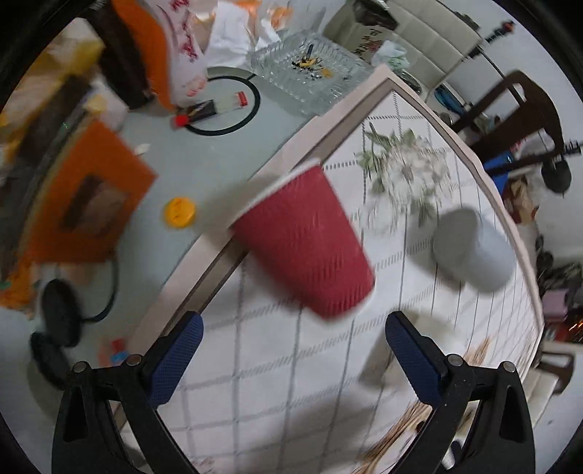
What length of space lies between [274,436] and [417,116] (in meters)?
0.478

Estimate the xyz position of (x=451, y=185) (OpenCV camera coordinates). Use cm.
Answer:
(23.3, -9.1, 26.1)

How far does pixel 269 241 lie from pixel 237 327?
10.0cm

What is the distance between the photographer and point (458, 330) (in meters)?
0.246

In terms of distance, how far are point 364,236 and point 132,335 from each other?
27.4 centimetres

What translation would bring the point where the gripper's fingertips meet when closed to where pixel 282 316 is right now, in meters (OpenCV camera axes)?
(-0.010, 0.032, 0.076)

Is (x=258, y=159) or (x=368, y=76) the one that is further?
(x=368, y=76)

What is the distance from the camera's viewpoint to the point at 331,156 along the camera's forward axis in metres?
0.228

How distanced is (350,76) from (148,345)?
0.415 metres

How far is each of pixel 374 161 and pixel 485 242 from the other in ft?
0.526

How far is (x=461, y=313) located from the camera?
249 millimetres

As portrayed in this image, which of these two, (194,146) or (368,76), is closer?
(194,146)

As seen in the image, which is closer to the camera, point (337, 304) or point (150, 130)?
point (337, 304)

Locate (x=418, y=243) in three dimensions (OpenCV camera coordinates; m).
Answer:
(0.151, -0.004, 0.240)

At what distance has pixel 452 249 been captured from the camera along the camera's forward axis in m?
0.222

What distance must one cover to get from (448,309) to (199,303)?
30.7 centimetres

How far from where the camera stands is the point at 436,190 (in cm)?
25.3

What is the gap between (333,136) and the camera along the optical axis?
0.755 feet

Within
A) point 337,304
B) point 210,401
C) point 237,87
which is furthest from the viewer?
point 237,87

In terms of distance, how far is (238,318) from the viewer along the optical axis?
19.9 cm

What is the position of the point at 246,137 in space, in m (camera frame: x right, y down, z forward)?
(-0.050, -0.118, 0.219)

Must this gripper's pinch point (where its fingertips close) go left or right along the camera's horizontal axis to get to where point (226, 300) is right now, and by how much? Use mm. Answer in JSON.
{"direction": "left", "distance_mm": 62}

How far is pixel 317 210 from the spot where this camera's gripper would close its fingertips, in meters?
0.062

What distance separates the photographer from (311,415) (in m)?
0.203

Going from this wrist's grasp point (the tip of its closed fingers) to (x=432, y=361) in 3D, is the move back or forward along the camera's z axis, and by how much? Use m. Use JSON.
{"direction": "back", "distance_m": 0.062}

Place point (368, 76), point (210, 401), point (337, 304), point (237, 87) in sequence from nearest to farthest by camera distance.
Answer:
point (337, 304)
point (210, 401)
point (237, 87)
point (368, 76)

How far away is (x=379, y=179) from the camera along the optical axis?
237 millimetres
